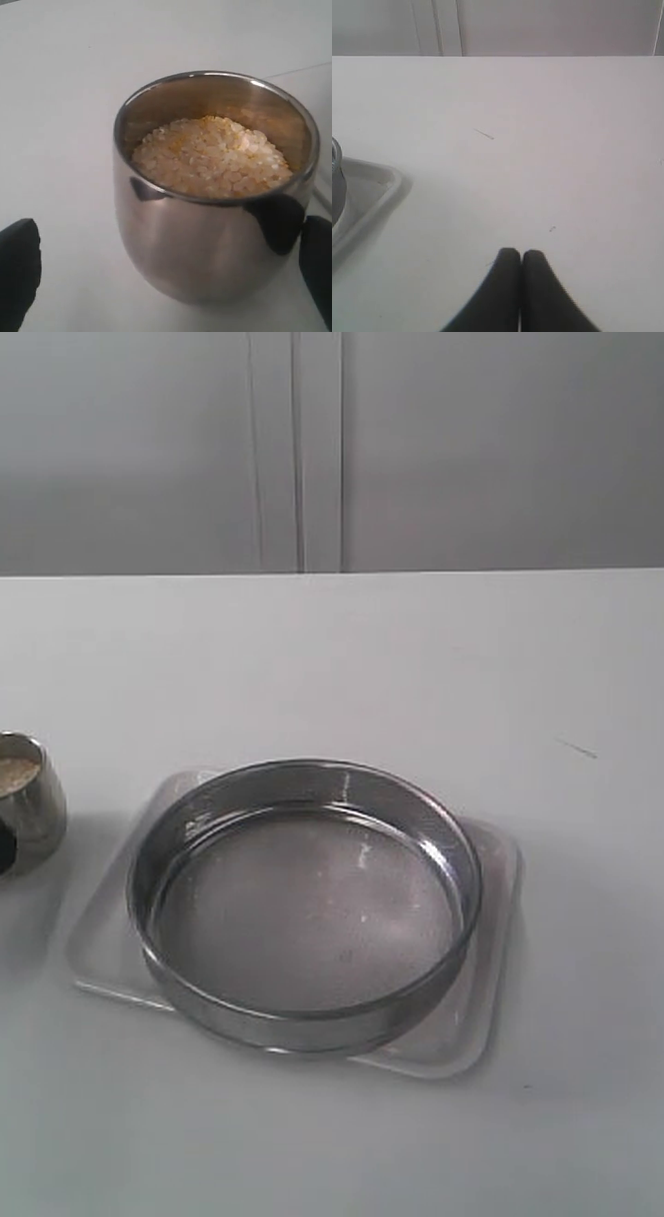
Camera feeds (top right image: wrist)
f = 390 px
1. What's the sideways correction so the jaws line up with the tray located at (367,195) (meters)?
Maybe 0.150 meters to the left.
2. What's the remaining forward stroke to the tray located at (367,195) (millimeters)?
The tray located at (367,195): 261 millimeters.
